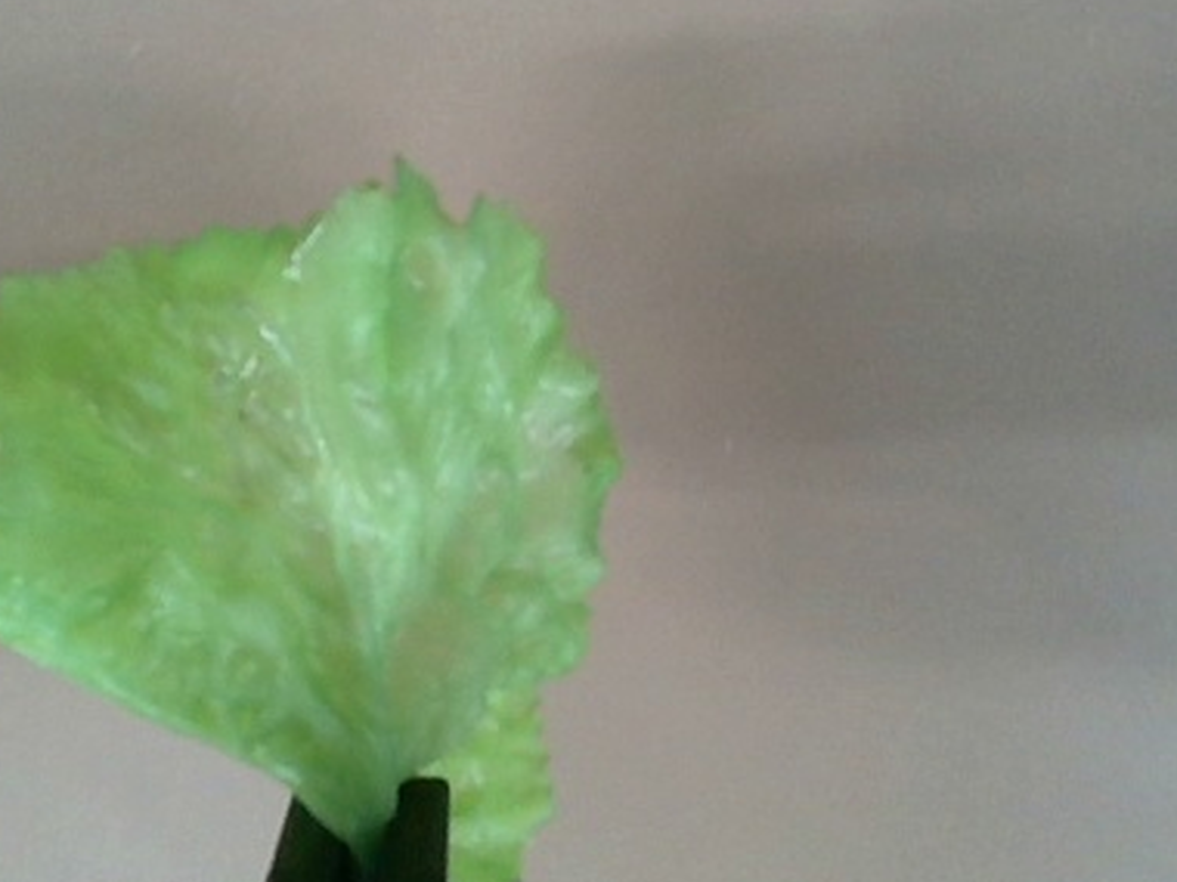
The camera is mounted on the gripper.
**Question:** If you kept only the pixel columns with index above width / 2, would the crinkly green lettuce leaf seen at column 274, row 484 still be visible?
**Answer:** no

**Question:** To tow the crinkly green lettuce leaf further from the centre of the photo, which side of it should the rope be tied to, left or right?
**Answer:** left

